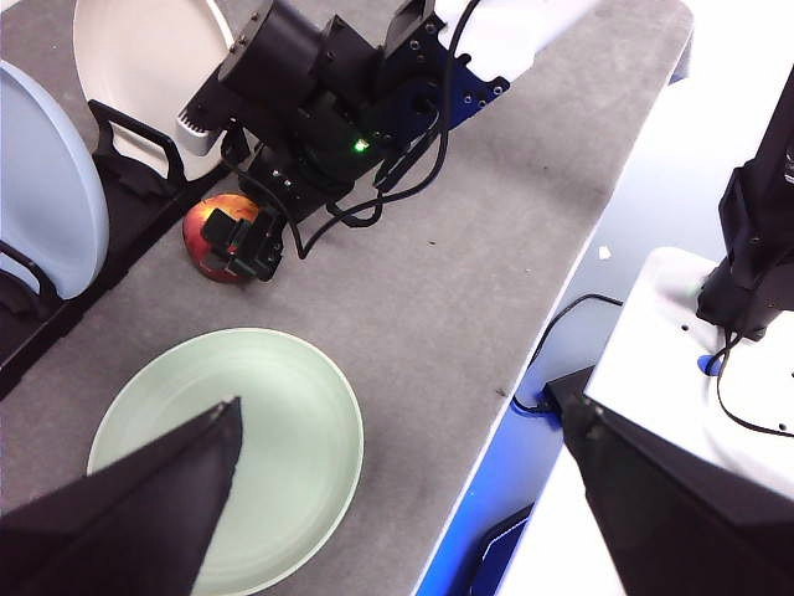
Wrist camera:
**lateral/vertical alignment correction for the green plate at (288, 453)
Roughly is fine.**
90 mm left, then 192 mm down

**The distance from the gripper fingertips to the apple at (197, 221) is what? Roughly is fine.**
393 mm

**How much approach distance remains between the fingertips and the green plate at (288, 453)? Roughly is fine.**
250 mm

**700 mm forward along the gripper axis — would that still leave it short of the blue plate at (44, 174)? Return a boolean.**
false

**In the wrist image, what vertical offset does the blue plate at (44, 174) have from the end effector's pointing axis? Roughly is fine.**
6 mm up

